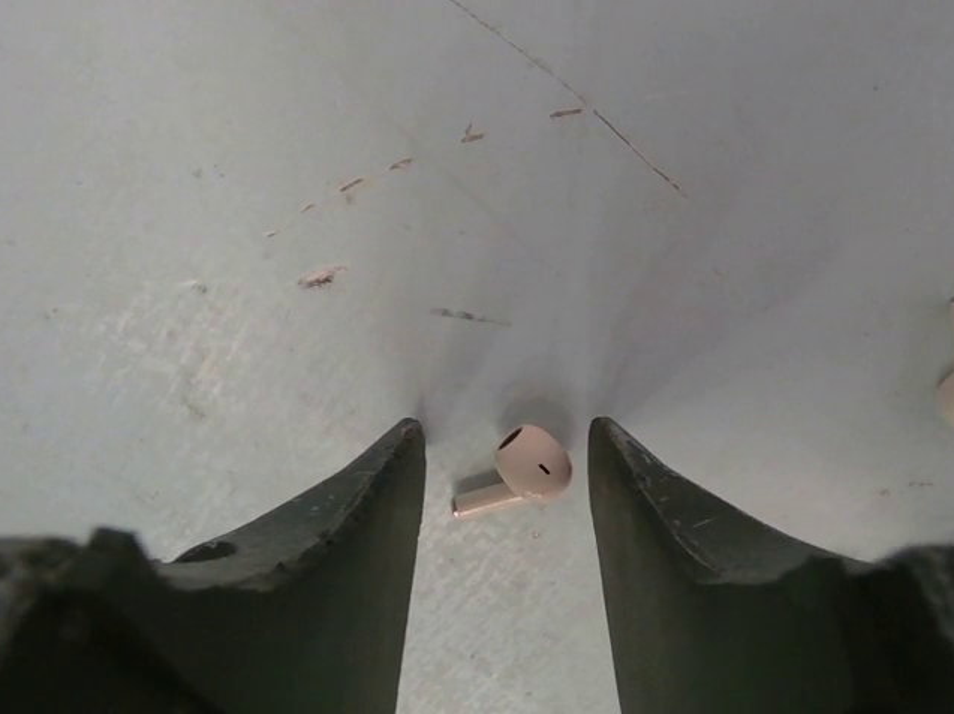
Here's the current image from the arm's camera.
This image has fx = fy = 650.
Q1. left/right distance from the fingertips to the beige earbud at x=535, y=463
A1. right by 0.7 centimetres

